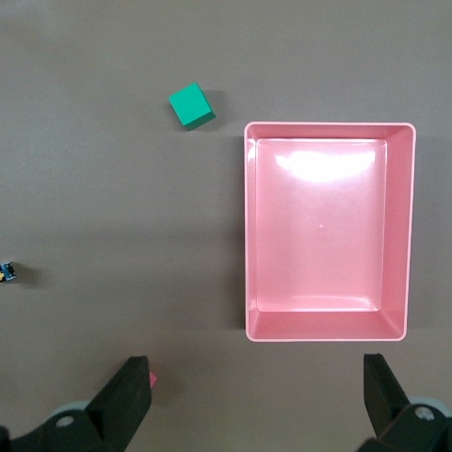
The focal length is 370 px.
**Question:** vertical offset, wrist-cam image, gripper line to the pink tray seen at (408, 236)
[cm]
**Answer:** 0.4 centimeters up.

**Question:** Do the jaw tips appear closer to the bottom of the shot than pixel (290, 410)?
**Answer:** No.

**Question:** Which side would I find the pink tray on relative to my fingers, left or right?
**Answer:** Right, that's it.

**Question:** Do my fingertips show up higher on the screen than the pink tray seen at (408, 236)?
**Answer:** No.

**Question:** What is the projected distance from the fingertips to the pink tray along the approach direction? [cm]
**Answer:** Looks like 36.6 centimeters.

